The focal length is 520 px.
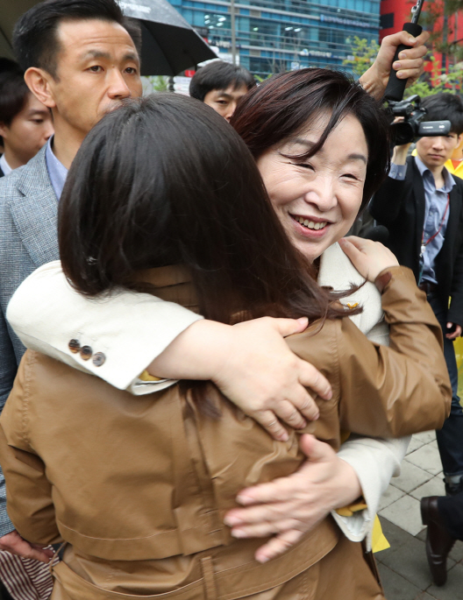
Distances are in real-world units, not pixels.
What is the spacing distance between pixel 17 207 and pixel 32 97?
1.85 m

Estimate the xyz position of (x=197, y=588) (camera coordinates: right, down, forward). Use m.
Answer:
(-0.06, 0.52, 0.94)

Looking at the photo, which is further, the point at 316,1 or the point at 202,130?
the point at 316,1

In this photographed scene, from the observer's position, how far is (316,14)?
1828 inches

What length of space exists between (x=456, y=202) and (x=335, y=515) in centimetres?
271

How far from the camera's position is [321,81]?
132cm

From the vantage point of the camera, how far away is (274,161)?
1323mm

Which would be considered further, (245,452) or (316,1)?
(316,1)

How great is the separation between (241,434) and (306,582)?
0.38 meters

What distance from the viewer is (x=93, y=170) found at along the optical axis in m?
0.81

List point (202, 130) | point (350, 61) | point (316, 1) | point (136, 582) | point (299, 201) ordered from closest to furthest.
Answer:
point (202, 130)
point (136, 582)
point (299, 201)
point (350, 61)
point (316, 1)

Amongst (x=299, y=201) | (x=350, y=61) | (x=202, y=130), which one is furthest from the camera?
(x=350, y=61)

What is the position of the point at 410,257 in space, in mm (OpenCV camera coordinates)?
(1075, -258, 3109)

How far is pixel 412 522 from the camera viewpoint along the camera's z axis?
3002mm

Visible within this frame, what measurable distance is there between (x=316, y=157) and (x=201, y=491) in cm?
82

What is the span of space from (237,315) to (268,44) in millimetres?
51400

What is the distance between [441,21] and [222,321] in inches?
94.1

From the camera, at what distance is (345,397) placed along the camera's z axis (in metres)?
0.95

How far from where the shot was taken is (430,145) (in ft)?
10.9

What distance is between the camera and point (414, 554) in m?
2.77

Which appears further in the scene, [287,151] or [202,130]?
[287,151]

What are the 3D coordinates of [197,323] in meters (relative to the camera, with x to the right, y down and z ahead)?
(-0.06, 0.04, 0.90)

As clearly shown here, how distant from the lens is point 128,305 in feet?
2.94
